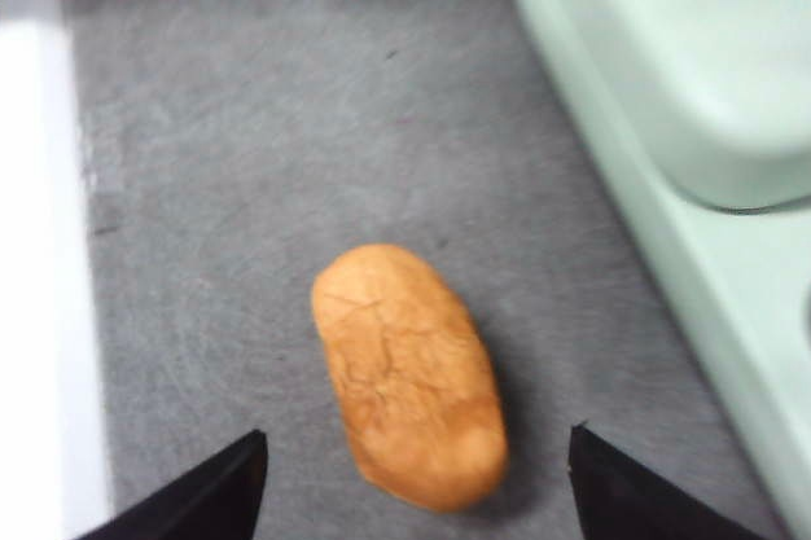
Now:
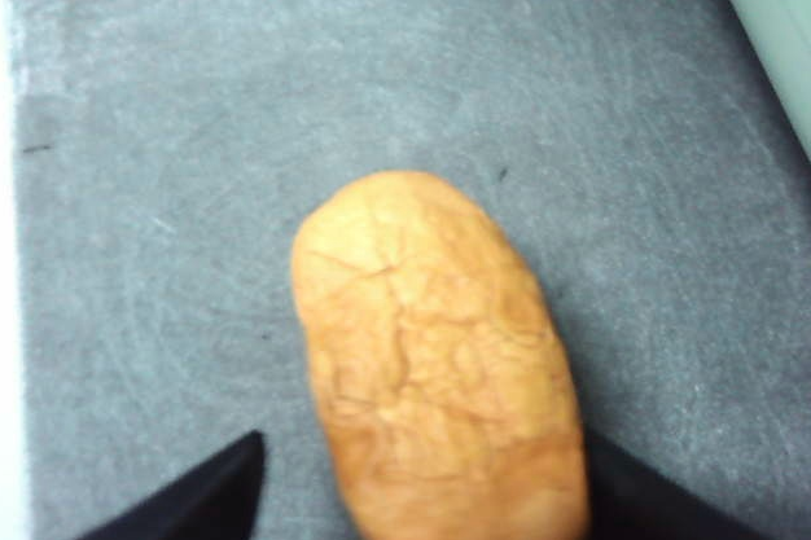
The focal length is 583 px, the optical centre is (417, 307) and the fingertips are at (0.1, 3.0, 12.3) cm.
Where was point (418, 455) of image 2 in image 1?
[401, 411]
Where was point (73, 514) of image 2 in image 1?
[145, 487]
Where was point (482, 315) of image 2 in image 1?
[434, 328]
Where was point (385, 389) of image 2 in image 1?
[378, 374]
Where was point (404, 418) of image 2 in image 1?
[391, 390]
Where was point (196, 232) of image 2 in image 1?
[228, 287]
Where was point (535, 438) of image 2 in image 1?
[471, 399]
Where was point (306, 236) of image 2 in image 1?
[321, 285]
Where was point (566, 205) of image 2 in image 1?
[486, 264]
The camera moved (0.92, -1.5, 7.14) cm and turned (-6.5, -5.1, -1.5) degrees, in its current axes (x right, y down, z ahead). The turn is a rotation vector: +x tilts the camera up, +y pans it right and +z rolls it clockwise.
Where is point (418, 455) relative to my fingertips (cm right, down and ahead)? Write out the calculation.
In image 1: (401, 411)
Lens distortion: small
With the camera's turn undone = (401, 411) rotated by (6.5, 5.1, 1.5) degrees = (451, 344)
Disparity in y = 344 - 455 = -111 px
Pixels from centre = 344 - 307 = 37 px
Depth = (focal length · move down - pixels from centre · move ahead) / disparity = (583 · (-1.5) - 37 · 7.14) / (-111) = (-874.5 - 264.18) / (-111) = -1138.68 / (-111) = 10.3 cm
Right of the camera = (x - centre x) · depth / focal length = (418 - 417) · 10.3 / 583 = 0.0 cm
Down from the camera = (y - centre y) · depth / focal length = (455 - 307) · 10.3 / 583 = 2.6 cm
Offset = (right, down, depth) - fingertips = (0.0, 2.6, 10.3) - (0.1, 3.0, 12.3) = (-0.1, -0.4, -2.0) cm
Between the fingers? maybe
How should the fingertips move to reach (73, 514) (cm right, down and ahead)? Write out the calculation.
In image 1: (145, 487)
Lens distortion: small
With the camera's turn undone = (145, 487) rotated by (6.5, 5.1, 1.5) degrees = (209, 406)
Disparity in x = 209 - 73 = 136 px
Pixels from centre = 209 - 417 = -208 px
Depth = (focal length · move right - pixels from centre · move ahead) / disparity = (583 · 0.92 - (-208) · 7.14) / 136 = (536.36 - (-1485.12)) / 136 = 2021.48 / 136 = 14.9 cm
Right of the camera = (x - centre x) · depth / focal length = (73 - 417) · 14.9 / 583 = -8.8 cm
Down from the camera = (y - centre y) · depth / focal length = (514 - 307) · 14.9 / 583 = 5.3 cm
Offset = (right, down, depth) - fingertips = (-8.8, 5.3, 14.9) - (0.1, 3.0, 12.3) = (-8.9, 2.3, 2.6) cm
Between the fingers? no
